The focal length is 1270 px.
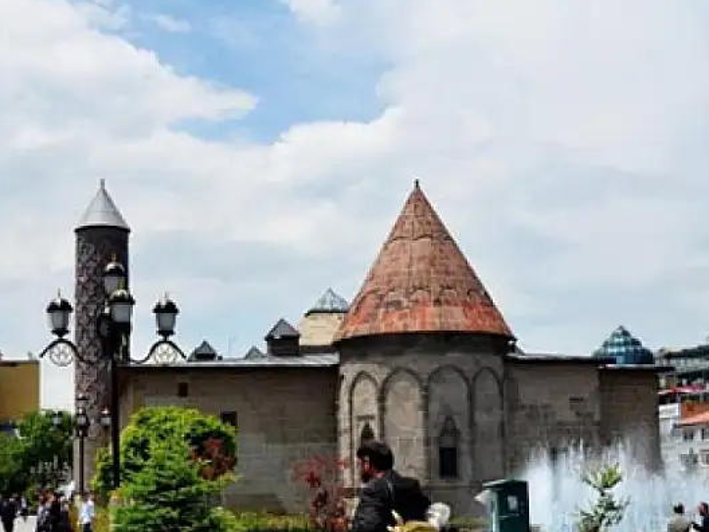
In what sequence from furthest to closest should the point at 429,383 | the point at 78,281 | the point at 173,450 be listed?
the point at 78,281 > the point at 429,383 > the point at 173,450

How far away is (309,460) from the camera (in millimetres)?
41220

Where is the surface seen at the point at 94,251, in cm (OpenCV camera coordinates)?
(-1184, -63, 5786)

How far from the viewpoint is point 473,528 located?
108 ft

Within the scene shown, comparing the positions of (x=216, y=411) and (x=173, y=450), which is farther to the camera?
(x=216, y=411)

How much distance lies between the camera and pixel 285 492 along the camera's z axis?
1646 inches

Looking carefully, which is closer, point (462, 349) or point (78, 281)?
point (462, 349)

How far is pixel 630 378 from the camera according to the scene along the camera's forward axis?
152ft

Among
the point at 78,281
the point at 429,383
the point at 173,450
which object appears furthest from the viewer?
the point at 78,281

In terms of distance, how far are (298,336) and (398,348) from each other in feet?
67.2

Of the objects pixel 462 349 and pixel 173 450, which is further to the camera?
pixel 462 349

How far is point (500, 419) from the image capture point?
39601 mm

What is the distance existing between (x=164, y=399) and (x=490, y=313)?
11318mm

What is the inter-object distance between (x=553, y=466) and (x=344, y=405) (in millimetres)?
7613

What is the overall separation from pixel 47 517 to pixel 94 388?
3210cm

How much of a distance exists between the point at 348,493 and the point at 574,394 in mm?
9823

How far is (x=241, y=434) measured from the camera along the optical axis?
4237 cm

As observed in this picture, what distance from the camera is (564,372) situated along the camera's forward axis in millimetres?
43792

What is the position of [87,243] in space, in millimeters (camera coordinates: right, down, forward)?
(-12181, -1001, 58029)

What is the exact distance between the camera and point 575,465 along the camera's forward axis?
4225cm

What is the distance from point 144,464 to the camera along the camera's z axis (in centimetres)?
1679

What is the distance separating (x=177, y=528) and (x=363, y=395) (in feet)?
80.1

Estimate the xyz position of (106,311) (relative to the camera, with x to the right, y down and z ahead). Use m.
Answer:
(-4.16, 0.76, 21.26)
